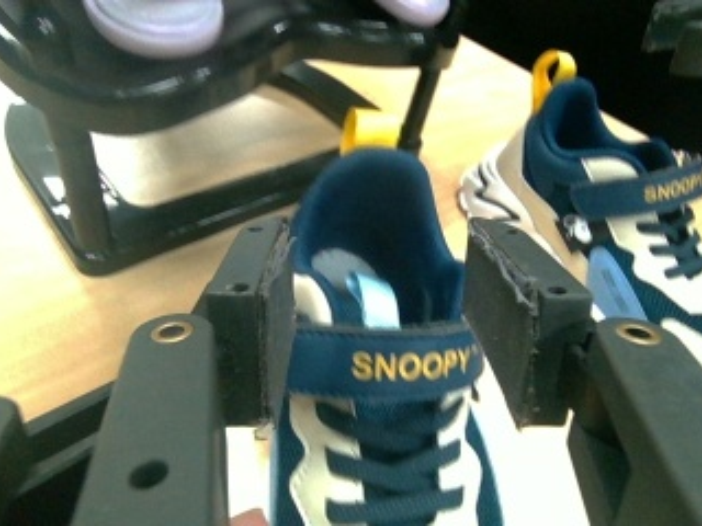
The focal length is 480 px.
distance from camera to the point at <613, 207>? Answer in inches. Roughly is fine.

10 inches.

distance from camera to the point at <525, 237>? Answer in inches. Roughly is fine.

4 inches.

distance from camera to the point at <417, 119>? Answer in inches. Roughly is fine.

15 inches.

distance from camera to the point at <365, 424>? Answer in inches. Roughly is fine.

6 inches.

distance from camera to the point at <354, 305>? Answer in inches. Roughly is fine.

7 inches.

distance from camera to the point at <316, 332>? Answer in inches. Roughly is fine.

5 inches.

